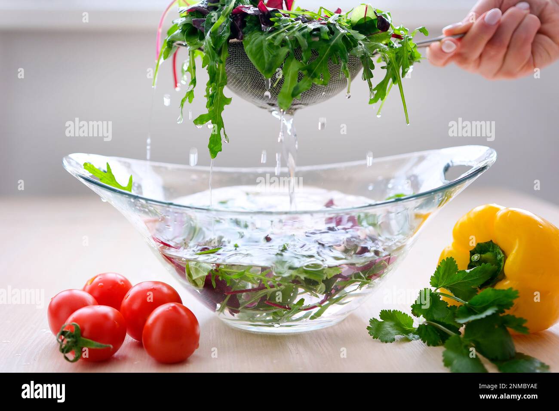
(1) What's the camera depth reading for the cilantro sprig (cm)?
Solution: 56.3
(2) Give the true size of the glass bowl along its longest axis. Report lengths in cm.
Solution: 28.7
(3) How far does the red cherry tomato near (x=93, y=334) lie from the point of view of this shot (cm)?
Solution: 55.3
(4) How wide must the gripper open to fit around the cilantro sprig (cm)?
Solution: 8.5
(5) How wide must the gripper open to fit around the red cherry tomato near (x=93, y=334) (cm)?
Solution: 3.6
